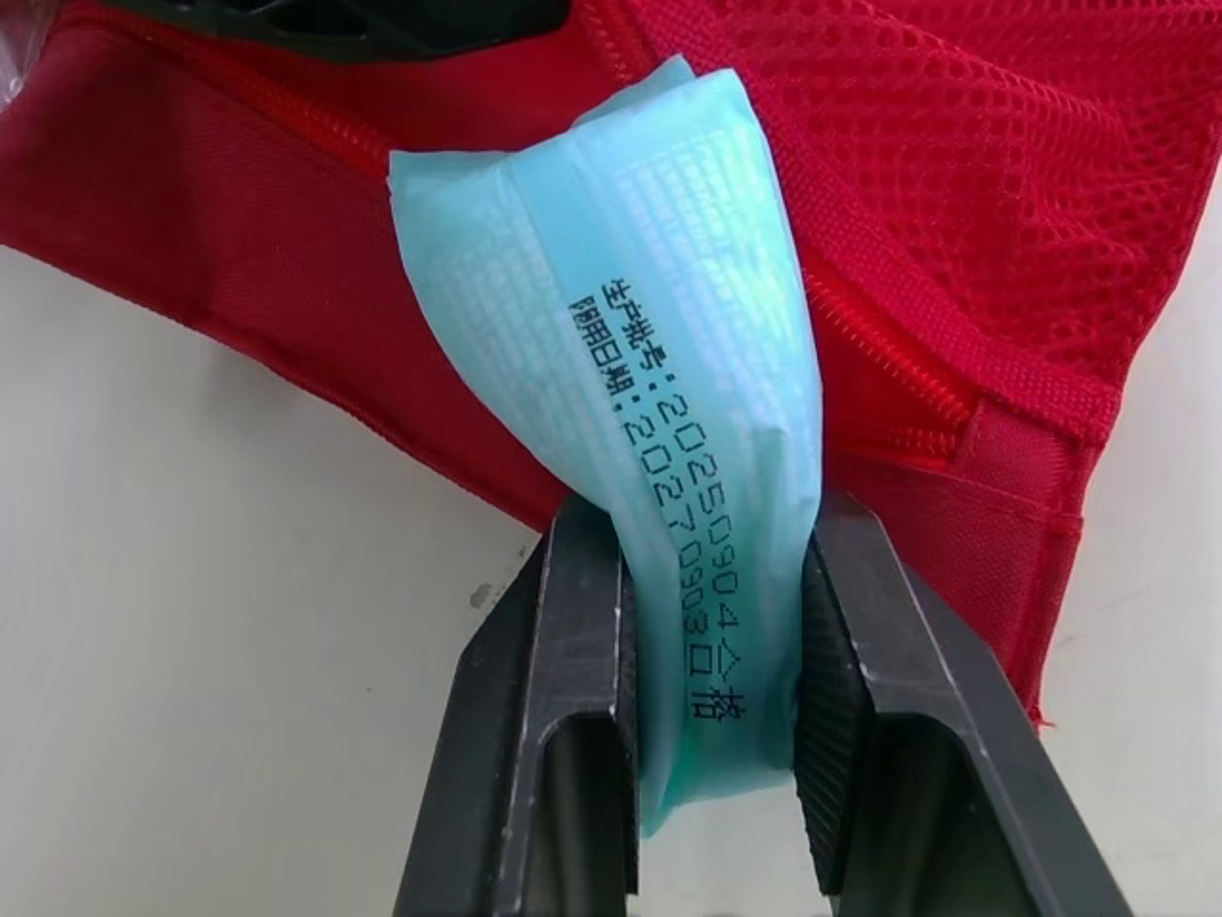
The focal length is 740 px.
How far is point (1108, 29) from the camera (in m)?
0.12
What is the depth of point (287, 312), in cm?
10.7
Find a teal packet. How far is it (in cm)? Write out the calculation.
Position in the image: (631, 289)
Opposite edges: (558, 136), (795, 726)
Span in the image = √((795 - 558)² + (726 - 136)²) = 636 px
Actual span ≈ 6.3 cm
Depth = focal length × actual span / span in the image = 740 × 6.3 / 636 = 7.3 cm
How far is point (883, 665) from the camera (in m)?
0.06
